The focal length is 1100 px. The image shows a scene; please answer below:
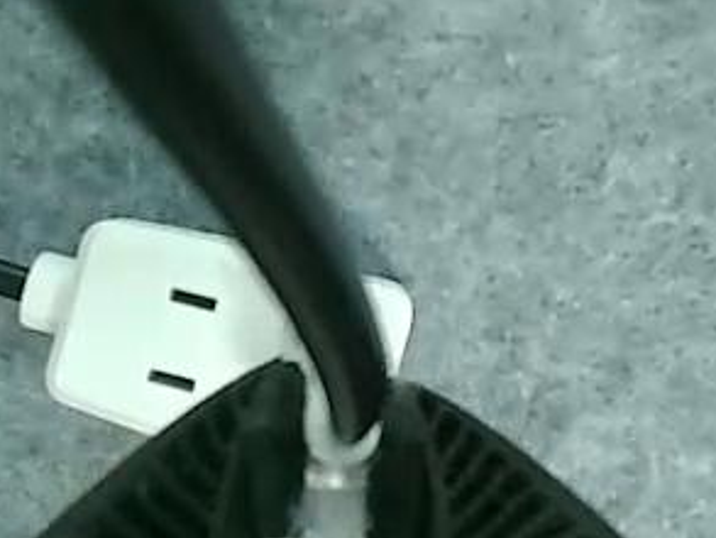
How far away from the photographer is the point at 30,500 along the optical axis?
15.5 centimetres

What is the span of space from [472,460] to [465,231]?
0.126ft

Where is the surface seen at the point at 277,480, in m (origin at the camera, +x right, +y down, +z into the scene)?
(-0.008, 0.022, 0.116)

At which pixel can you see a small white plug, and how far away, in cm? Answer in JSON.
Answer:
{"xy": [336, 480], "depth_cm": 12.6}

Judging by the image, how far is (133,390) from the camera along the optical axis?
0.479 feet

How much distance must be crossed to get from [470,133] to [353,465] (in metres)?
0.044

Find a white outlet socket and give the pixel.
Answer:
(184, 319)

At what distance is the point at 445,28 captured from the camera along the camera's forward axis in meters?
0.136

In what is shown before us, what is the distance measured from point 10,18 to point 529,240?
0.233 ft

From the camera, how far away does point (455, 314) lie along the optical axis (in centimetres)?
14.5

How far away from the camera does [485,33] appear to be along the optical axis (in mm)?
136

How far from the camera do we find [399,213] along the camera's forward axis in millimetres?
142

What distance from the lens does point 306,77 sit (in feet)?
0.455

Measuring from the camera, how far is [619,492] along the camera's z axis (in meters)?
0.149

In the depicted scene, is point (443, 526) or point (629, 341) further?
point (629, 341)

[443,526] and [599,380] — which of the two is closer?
[443,526]

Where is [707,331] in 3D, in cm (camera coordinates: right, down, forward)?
(4.6, 0.8, 14.3)
